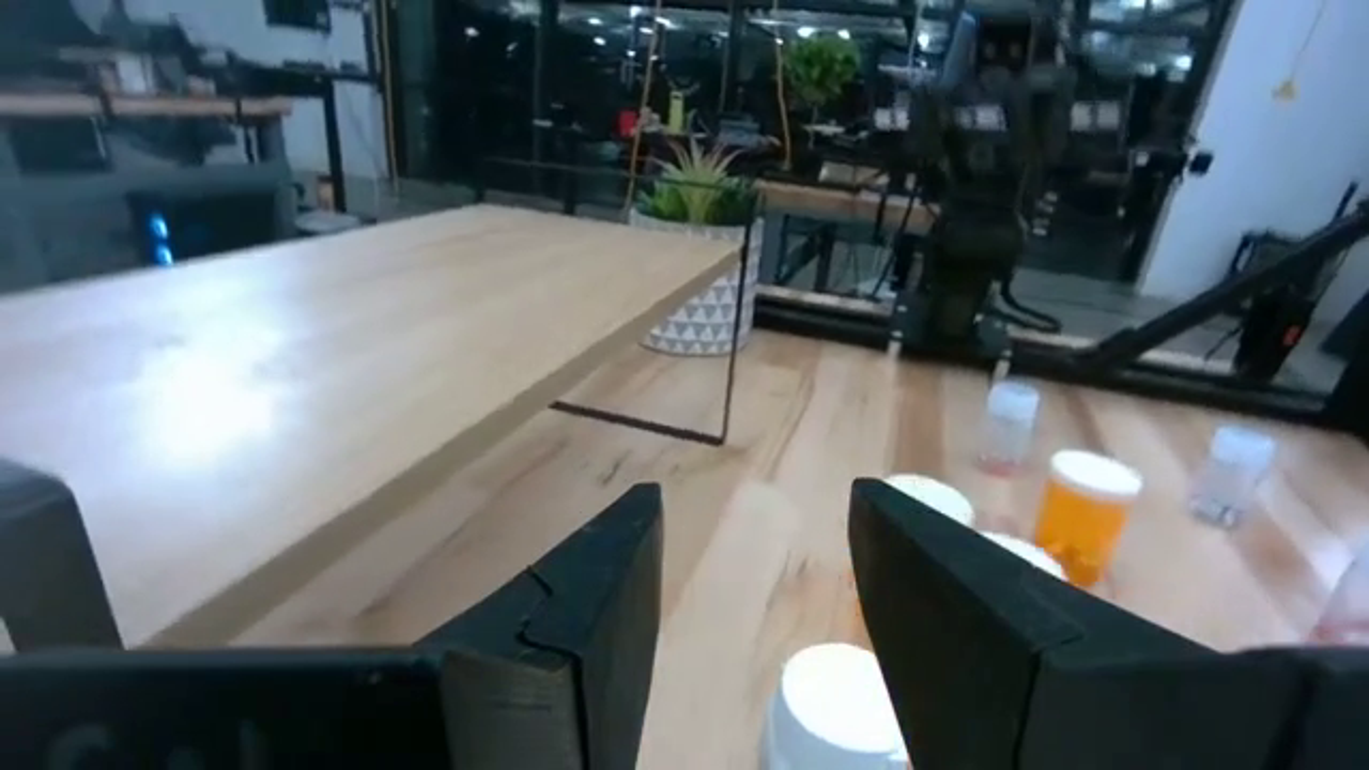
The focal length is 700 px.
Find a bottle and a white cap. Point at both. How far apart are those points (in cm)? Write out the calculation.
Bottle: at (1237, 463), depth ≈ 45.2 cm
White cap: at (1085, 471), depth ≈ 37.2 cm
Difference in the image plane ≈ 14.7 cm
Depth difference = 45.2 - 37.2 = 8.0 cm
Distance = √(difference in the image plane² + depth difference²) = √(14.7² + 8.0²) = 16.7 cm
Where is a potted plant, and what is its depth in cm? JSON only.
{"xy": [696, 204], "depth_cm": 64.3}
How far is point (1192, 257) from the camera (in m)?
3.66
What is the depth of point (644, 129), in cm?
334.2
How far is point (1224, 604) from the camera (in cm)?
38.5
